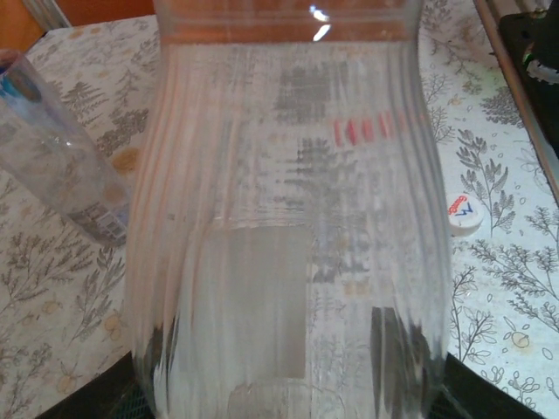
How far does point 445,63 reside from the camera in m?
0.36

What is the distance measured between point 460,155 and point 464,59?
0.470 ft

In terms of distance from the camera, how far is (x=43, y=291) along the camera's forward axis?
0.931ft

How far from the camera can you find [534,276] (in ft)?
0.72

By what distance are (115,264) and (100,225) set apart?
3.8 centimetres

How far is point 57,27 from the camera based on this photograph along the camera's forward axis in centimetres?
66.1

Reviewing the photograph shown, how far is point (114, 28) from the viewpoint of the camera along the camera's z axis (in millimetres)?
583

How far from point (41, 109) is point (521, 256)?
324 millimetres

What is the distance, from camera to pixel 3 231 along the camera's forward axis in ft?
1.10

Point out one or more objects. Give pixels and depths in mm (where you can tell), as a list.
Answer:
- slim bluish bottle (52, 166): 223 mm
- plain ribbed bottle (288, 227)

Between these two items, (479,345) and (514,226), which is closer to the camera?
(479,345)

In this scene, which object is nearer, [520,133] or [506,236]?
[506,236]

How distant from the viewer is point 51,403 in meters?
0.23

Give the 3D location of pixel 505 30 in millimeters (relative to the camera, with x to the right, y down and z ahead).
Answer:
(243, -193, 363)

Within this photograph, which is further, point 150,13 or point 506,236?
point 150,13

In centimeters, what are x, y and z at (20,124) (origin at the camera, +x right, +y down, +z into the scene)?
(-15.3, -5.0, 19.9)

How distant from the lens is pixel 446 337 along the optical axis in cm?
20.9

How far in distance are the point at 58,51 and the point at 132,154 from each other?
358 mm
